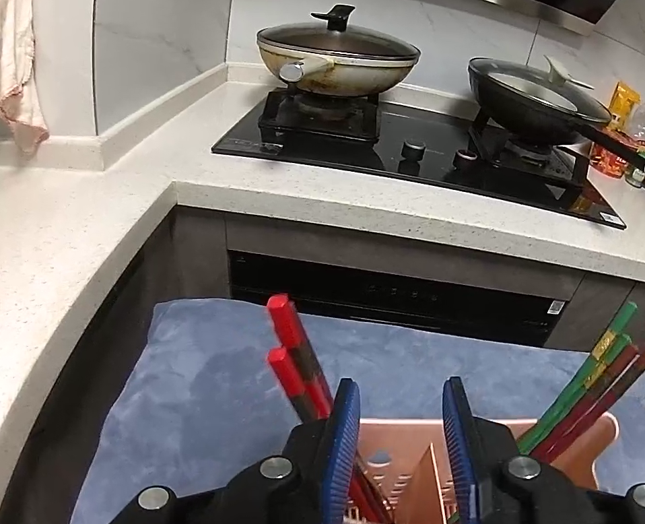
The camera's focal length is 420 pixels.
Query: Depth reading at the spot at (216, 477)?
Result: ~12.1 in
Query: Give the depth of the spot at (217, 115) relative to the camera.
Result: ~31.9 in
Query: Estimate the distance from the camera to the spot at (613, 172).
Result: ~33.7 in
